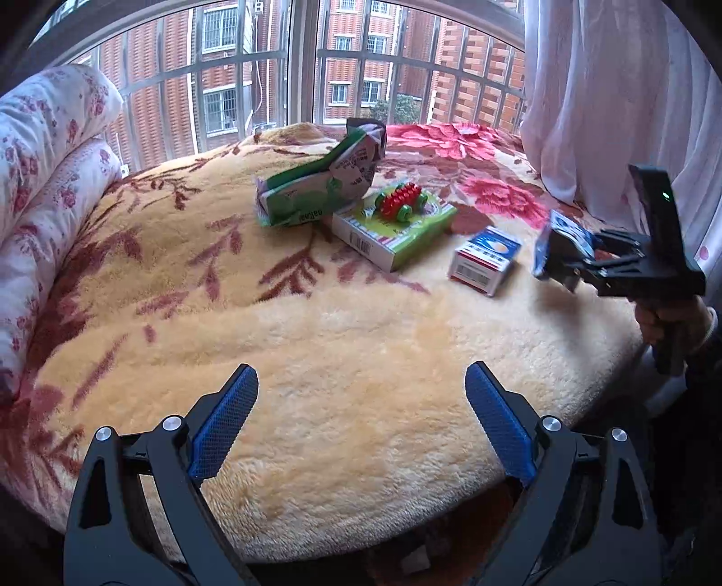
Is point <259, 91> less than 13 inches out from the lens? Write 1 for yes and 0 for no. 0
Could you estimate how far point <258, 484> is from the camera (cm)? Approx. 11.6 centimeters
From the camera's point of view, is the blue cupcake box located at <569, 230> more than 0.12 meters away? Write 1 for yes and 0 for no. 1
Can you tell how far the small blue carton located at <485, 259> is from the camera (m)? Approx. 0.240 meters
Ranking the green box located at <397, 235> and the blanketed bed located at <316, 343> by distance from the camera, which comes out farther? The green box
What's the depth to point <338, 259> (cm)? Approx. 28.1 centimeters
